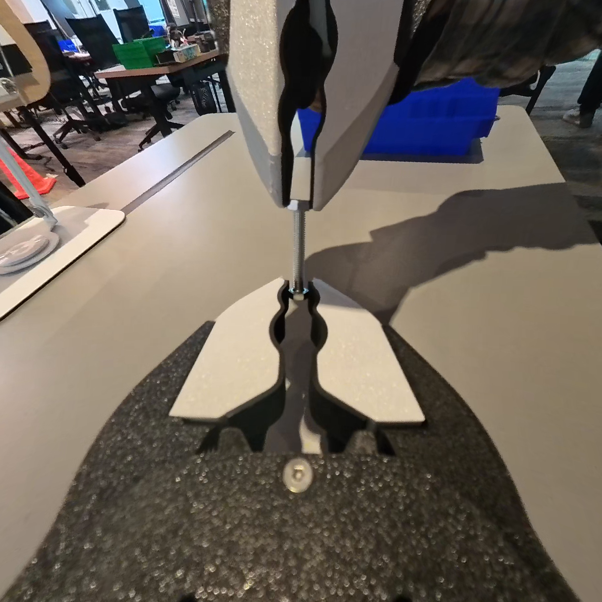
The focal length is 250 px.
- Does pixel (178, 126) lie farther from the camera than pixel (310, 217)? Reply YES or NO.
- YES
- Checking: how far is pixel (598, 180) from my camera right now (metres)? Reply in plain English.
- Seen from the camera, pixel (598, 180) lies at a depth of 1.551 m.
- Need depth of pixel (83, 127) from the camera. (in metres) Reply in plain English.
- Pixel (83, 127) has a depth from the camera of 3.518 m.
